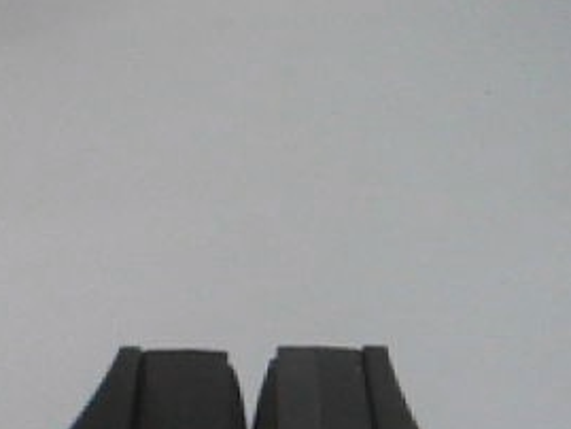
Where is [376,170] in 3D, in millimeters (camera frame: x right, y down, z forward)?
(140, -67, 1621)

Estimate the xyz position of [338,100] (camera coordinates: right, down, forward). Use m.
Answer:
(0.090, -0.194, 1.783)

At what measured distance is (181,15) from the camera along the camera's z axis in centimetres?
205.3

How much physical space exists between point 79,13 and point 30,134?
0.43 meters

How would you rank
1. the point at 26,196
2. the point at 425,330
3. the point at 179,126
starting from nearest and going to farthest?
the point at 425,330 < the point at 26,196 < the point at 179,126

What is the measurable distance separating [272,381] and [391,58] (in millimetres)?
1762

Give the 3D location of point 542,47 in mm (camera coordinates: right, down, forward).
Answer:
(459, -300, 1883)

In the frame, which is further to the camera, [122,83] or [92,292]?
[122,83]

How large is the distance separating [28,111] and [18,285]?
0.45 meters

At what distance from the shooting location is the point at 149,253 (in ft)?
4.88

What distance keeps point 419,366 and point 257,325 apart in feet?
0.70

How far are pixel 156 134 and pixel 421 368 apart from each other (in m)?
0.66

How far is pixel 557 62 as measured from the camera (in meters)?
1.84

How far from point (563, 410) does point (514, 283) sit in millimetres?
216

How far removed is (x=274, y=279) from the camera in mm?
1434

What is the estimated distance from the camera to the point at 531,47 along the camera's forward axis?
1885 millimetres

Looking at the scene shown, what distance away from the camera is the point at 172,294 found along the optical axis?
1.42 m

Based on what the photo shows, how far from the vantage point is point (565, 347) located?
1315 millimetres

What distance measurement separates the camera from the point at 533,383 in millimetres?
1273

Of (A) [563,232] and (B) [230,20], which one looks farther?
(B) [230,20]

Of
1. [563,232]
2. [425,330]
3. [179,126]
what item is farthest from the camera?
[179,126]

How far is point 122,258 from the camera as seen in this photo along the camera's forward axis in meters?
1.49

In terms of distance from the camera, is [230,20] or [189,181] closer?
[189,181]
